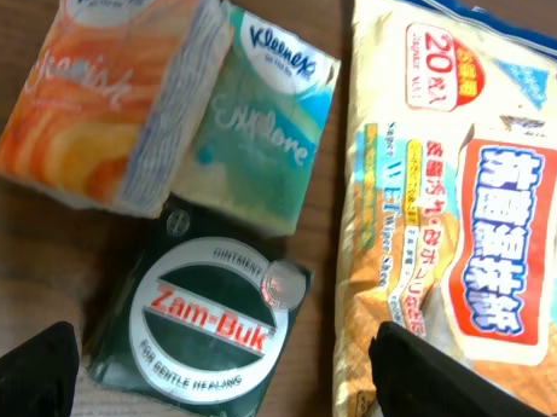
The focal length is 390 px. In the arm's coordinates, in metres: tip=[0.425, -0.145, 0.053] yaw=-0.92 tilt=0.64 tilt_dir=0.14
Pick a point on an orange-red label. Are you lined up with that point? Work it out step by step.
Orange-red label: at (510, 171)
Going straight down, the gripper lands at: (182, 319)
Error right in the image: about 0.135 m
Error up in the image: about 0.057 m
Image right, in the arm's axes = (cos(yaw), sin(yaw)) = (cos(-0.92), sin(-0.92)) = (0.606, -0.796)
Image up, in the arm's axes = (-sin(yaw), cos(yaw)) = (0.796, 0.606)
Move = error right * image right + error up * image up = 0.135 * (0.606, -0.796) + 0.057 * (0.796, 0.606) = (0.127, -0.073) m
Target = tip + move = (0.425, -0.145) + (0.127, -0.073) = (0.552, -0.218) m
Length of the move = sqrt(0.127^2 + (-0.073)^2) = 0.146 m
Lined up (within 0.02 m)? 0.146 >= 0.02, so no
